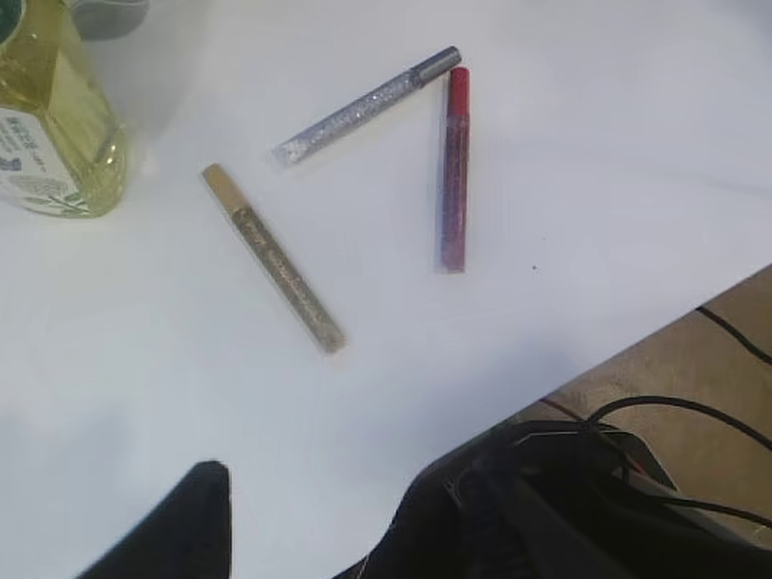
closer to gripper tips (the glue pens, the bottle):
bottle
